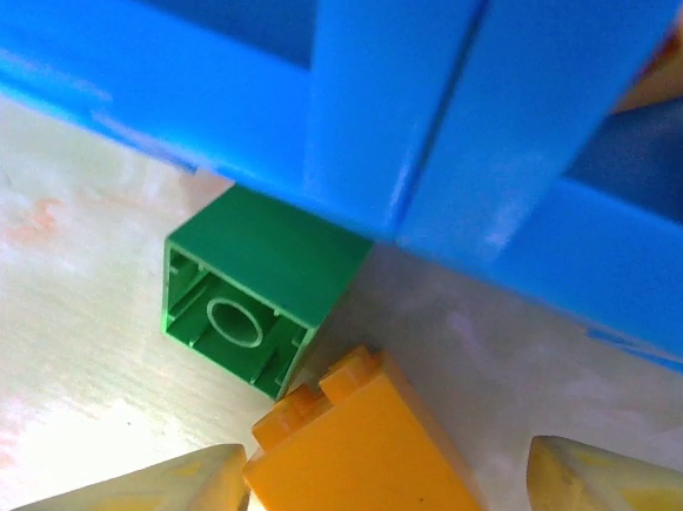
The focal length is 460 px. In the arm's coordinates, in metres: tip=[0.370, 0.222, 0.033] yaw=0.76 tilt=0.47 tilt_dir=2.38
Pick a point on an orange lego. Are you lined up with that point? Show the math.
Orange lego: at (370, 471)
Where the gripper would land: (388, 461)
Gap right in the image: about -0.003 m
Gap up in the image: about 0.003 m
Image right, in the arm's axes = (cos(yaw), sin(yaw)) = (cos(0.76), sin(0.76)) = (0.725, 0.689)
Image up, in the arm's axes = (-sin(yaw), cos(yaw)) = (-0.689, 0.725)
Move = gap right * image right + gap up * image up = -0.003 * (0.725, 0.689) + 0.003 * (-0.689, 0.725) = (-0.004, 0.000) m
Target = tip + move = (0.370, 0.222) + (-0.004, 0.000) = (0.366, 0.222) m
Length of the move = sqrt((-0.004)^2 + 0.000^2) = 0.004 m
Lined up (within 0.02 m)? 0.004 < 0.02, so yes
